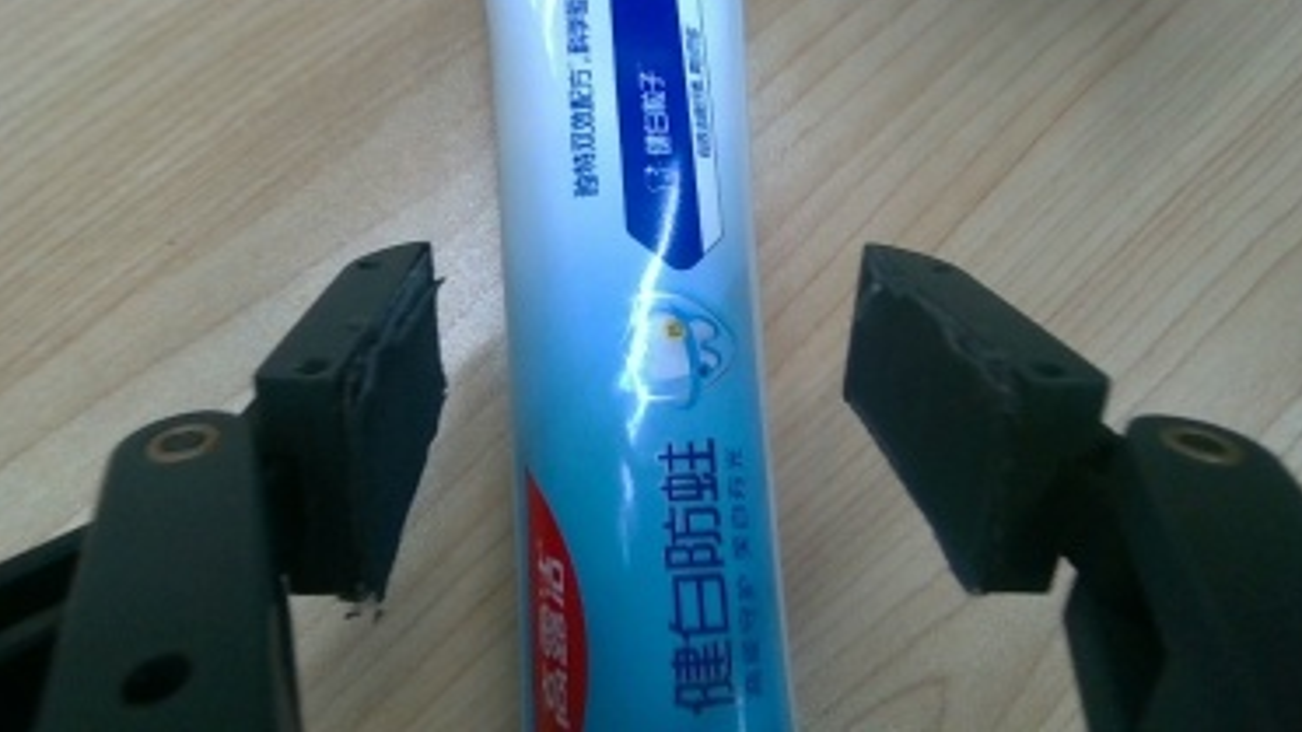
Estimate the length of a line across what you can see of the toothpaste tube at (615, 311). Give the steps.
Physical size ≈ 3.6 cm
Edge pixels: (507, 318), (755, 304)
Apparent size = √((755 − 507)² + (318 − 304)²) = 248 px
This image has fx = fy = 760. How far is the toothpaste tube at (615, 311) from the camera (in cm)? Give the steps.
Distance from the camera = focal length × physical size / apparent size = 760 × 3.6 / 248 = 11.0 cm
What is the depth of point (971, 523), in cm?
8.0
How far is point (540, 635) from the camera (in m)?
0.100
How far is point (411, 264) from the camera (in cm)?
9.4
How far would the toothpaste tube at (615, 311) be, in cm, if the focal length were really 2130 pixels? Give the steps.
Distance from the camera = focal length × physical size / apparent size = 2130 × 3.6 / 248 = 30.9 cm
